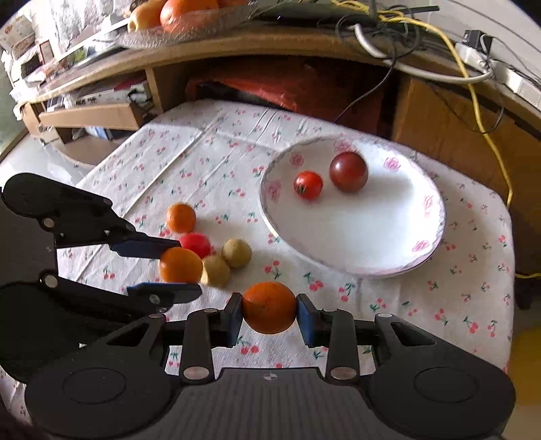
Q: Is the tan round fruit @ (x=235, y=251)'s width under 4.6 cm?
A: yes
Q: How far back from the lens is the tan round fruit @ (x=235, y=251) (cm)? Tell me briefly.
A: 20.8 cm or so.
Q: What's the z-distance of the big dark red tomato @ (x=348, y=170) from the camera (cm)? Tell me briefly.
A: Depth: 23.0 cm.
Q: Checking: how far is the big dark red tomato @ (x=348, y=170) from the small orange fruit @ (x=269, y=304) (cm)? Tell me briefly.
A: That's roughly 15.9 cm.
Q: Which of the white floral plate or the small orange fruit @ (x=269, y=304) is the shorter distance from the camera? Tell me briefly.
A: The small orange fruit is the nearer one.
Q: What's the as-the-crow-flies distance from the white floral plate @ (x=382, y=229) to the tan round fruit @ (x=235, y=251) (cm)? Tell me briefly.
A: About 13.8 cm.
